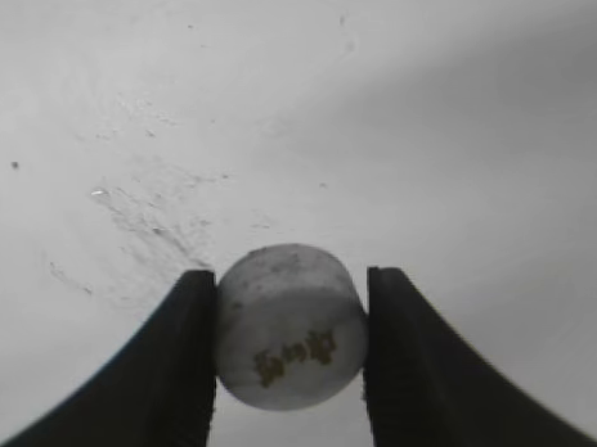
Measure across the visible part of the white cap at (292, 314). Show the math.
True size ≈ 3.0 cm
Edges: (292, 244), (292, 410)
Apparent size = 410 − 244 = 166 px
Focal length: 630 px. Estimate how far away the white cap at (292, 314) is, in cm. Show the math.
Depth = focal length × true size / apparent size = 630 × 3.0 / 166 = 11.4 cm
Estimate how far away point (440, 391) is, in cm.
7.8
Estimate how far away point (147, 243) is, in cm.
26.8
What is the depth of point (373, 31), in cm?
23.7
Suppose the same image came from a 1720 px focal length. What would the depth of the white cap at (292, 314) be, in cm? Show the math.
Depth = focal length × true size / apparent size = 1720 × 3.0 / 166 = 31.1 cm
